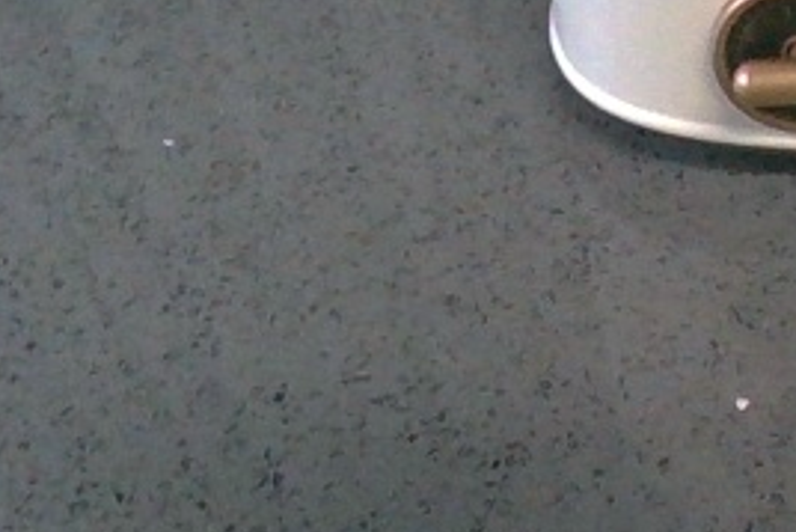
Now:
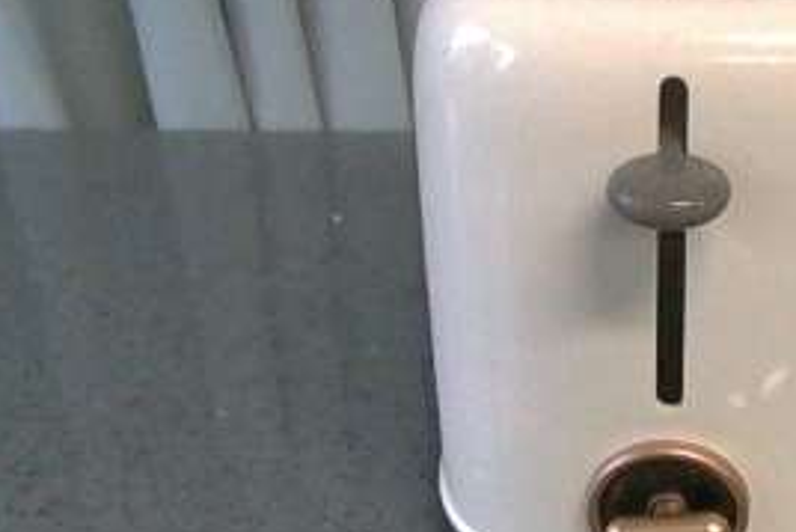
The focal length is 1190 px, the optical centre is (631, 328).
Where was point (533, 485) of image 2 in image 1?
[649, 23]
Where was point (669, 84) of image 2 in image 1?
out of view
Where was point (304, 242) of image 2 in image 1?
out of view
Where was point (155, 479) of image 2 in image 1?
[251, 30]
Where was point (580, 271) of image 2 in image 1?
out of view
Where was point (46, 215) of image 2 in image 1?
out of view
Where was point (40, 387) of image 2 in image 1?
out of view
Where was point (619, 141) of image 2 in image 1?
out of view
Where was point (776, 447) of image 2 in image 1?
out of view
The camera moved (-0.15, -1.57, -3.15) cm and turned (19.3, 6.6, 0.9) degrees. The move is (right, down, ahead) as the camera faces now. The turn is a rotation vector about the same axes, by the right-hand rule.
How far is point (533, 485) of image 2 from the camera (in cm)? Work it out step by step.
In image 1: (649, 23)
Lens distortion: small
Without the rotation = (649, 23) rotated by (-19.3, -6.6, -0.9) degrees = (510, 431)
Disparity in y = 431 - 485 = -54 px
Pixels from centre = 431 - 328 = 103 px
Depth = (focal length * move down - pixels from centre * move ahead) / disparity = (1190 * (-1.57) - 103 * (-3.15)) / (-54) = (-1868.3 - (-324.45)) / (-54) = -1543.85 / (-54) = 28.6 cm
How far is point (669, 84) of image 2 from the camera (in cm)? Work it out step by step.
In image 1: out of view, so can't triangulate
Depth: about 23.8 cm
